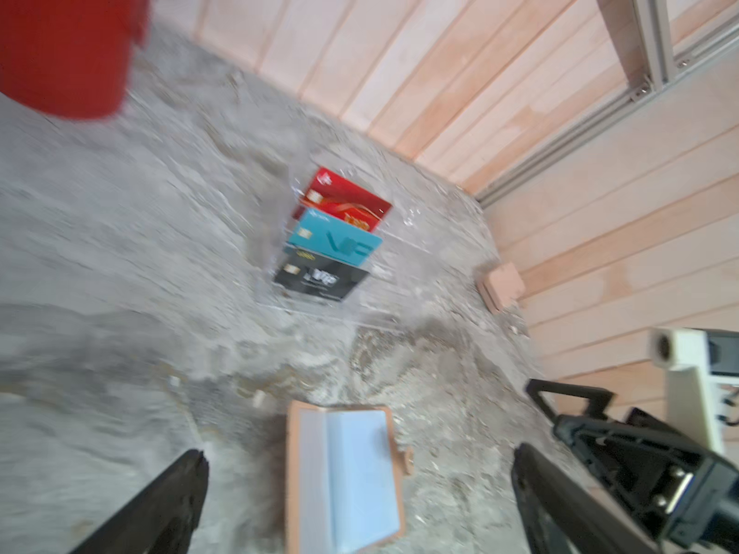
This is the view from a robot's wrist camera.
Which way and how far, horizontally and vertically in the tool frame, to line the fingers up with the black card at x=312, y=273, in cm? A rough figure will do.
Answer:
Left by 4 cm and down by 4 cm
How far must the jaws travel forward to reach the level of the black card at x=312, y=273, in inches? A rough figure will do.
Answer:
Around 8 in
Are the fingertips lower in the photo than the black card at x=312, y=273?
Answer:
Yes
